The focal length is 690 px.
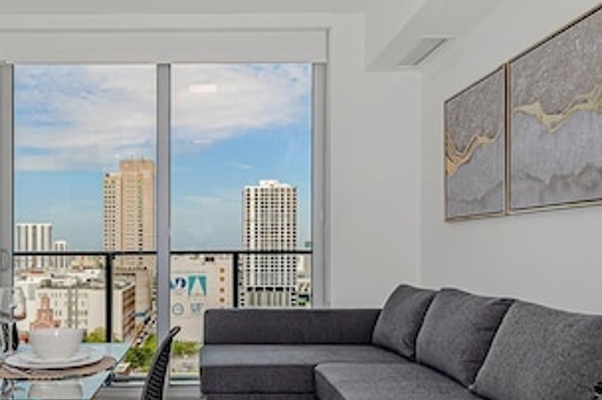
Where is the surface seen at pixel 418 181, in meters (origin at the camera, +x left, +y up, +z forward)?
(-0.88, 0.12, 5.40)

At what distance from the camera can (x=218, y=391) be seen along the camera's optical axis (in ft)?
13.1

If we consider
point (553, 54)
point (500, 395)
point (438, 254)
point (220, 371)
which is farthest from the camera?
point (438, 254)

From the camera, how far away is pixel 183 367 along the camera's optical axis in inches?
212

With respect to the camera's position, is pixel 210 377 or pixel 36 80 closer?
pixel 210 377

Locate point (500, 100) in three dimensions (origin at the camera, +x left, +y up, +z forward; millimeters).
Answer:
(-1057, 520, 3954)

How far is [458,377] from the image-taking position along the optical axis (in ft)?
11.0

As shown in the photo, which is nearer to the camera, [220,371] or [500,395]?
[500,395]

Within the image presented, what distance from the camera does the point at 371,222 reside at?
5.32 m

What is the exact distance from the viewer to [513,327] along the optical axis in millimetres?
3013

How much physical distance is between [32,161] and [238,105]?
1661 millimetres

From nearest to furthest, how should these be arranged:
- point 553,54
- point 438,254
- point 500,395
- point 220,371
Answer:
point 500,395 < point 553,54 < point 220,371 < point 438,254

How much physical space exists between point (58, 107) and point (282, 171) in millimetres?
1817

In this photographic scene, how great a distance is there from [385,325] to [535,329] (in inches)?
74.8

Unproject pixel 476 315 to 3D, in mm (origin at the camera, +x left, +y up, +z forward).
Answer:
(-859, -584, 3476)

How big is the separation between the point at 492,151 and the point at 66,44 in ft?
10.3

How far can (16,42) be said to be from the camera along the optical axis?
5.09 metres

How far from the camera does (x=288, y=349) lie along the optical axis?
4.54 metres

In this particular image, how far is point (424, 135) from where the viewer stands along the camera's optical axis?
5337 mm

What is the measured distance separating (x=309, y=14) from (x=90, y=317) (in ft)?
9.45

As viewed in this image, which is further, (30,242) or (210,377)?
(30,242)

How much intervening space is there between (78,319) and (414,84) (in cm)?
318

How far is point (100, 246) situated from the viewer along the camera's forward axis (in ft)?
17.2
